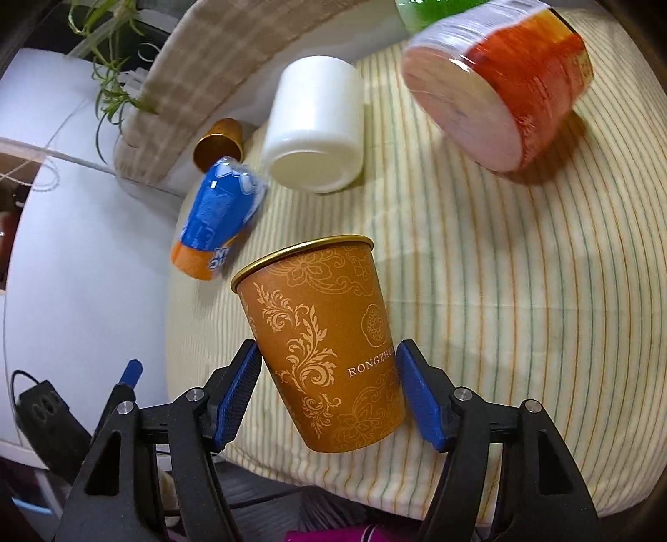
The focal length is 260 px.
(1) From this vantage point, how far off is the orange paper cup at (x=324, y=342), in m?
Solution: Approximately 0.091 metres
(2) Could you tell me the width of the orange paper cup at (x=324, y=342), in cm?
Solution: Approximately 5.4 centimetres
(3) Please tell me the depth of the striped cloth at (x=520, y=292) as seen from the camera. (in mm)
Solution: Approximately 102 millimetres
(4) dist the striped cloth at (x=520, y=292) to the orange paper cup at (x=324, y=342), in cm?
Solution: Approximately 9.9 centimetres
